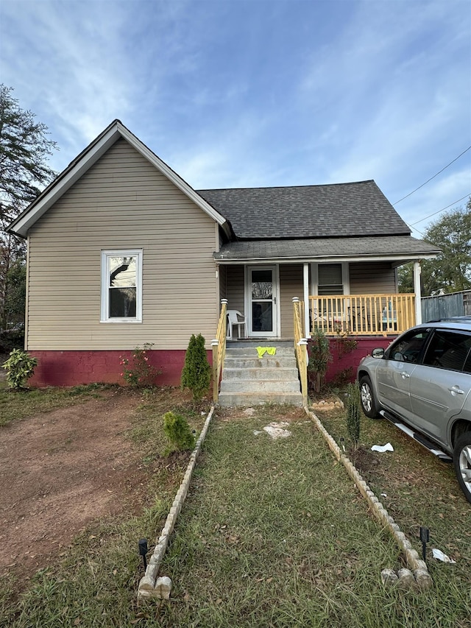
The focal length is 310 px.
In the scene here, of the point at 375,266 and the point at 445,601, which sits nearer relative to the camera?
the point at 445,601

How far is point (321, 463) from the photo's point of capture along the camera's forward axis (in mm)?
3652

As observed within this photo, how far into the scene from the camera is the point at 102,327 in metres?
8.16

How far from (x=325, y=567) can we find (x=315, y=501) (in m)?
0.77

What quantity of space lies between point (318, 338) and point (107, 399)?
195 inches

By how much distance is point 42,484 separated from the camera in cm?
343

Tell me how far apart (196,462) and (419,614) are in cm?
248

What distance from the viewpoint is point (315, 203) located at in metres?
11.4

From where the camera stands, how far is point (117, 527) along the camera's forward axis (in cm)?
260

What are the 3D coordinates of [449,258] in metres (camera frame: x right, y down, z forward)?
(21.31, -5.50, 30.89)

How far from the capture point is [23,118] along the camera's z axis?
15.8m

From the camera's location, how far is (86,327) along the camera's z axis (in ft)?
26.9

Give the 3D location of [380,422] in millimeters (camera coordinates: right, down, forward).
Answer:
(2397, 1784, 5109)

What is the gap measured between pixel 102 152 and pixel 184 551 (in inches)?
350

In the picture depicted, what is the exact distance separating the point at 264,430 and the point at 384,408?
6.10 ft

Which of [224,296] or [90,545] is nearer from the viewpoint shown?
[90,545]

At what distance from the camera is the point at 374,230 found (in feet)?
31.1

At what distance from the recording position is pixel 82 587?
199 cm

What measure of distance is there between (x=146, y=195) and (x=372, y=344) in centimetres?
695

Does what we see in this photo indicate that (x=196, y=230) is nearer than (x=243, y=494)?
No

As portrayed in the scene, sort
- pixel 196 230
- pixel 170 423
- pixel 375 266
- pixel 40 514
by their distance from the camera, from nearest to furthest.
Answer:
pixel 40 514
pixel 170 423
pixel 196 230
pixel 375 266

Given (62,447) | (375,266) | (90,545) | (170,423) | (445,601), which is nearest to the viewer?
(445,601)

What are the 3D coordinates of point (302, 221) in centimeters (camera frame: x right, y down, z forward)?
(222, -306, 1031)
